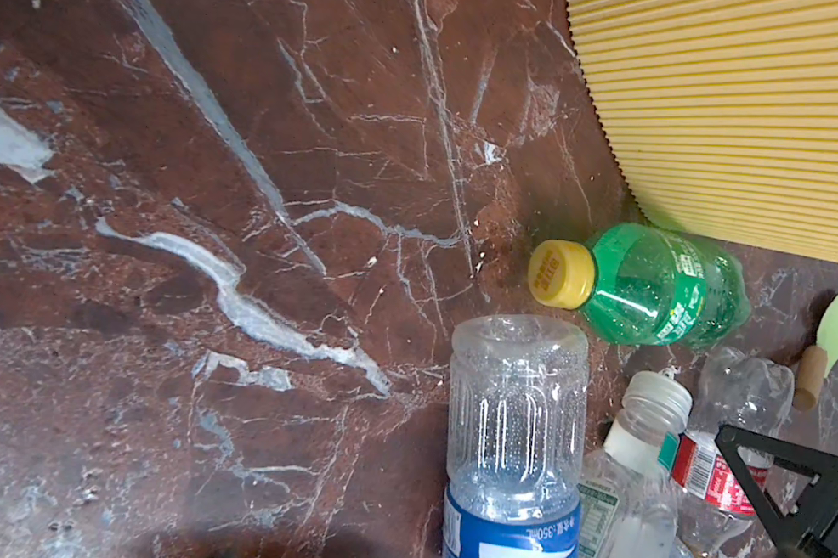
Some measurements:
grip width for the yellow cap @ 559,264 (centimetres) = 3
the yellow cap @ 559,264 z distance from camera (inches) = 11
